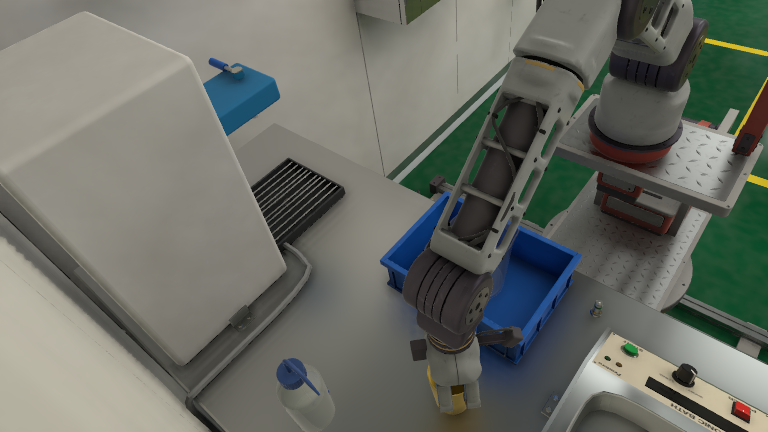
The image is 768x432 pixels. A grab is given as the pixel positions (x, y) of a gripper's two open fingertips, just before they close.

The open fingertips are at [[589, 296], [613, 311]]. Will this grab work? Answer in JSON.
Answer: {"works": false, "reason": "slips"}

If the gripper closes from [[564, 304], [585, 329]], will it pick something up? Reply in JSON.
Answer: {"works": false, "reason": "misses"}

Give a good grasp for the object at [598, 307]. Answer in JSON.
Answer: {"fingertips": [[595, 325], [597, 298]]}

